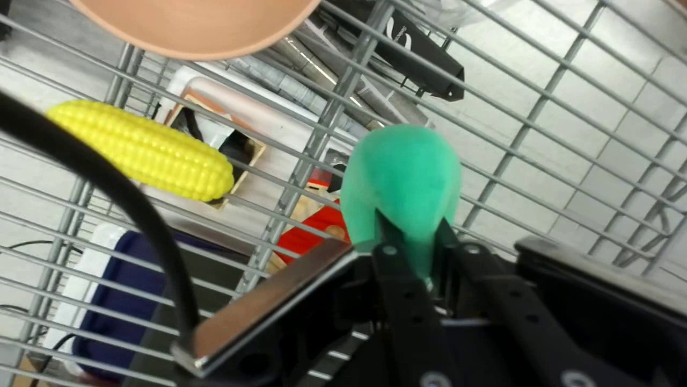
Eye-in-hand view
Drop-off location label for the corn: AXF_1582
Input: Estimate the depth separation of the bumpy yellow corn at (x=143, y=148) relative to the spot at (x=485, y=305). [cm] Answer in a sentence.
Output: The gap is 10.6 centimeters.
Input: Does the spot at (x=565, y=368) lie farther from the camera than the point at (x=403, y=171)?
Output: No
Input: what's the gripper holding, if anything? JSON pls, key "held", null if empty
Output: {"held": "blurry green rounded object"}
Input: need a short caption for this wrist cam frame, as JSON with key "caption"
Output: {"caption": "Gripper over a metal wire rack with a yellow corn cob lying on it"}
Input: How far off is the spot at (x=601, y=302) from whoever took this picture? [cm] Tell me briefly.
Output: Depth: 10.3 centimeters.
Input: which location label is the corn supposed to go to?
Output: The corn should go to AXF_1582.
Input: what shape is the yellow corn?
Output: It's long and roughly cylindrical with rounded ends.
